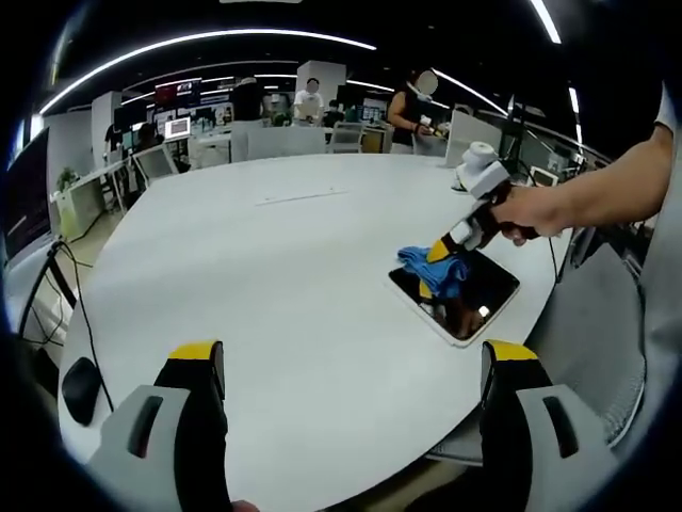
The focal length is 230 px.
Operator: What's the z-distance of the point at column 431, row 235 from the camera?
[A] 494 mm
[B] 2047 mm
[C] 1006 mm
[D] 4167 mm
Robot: [A] 494 mm
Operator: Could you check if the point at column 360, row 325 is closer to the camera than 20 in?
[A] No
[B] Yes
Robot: [B] Yes
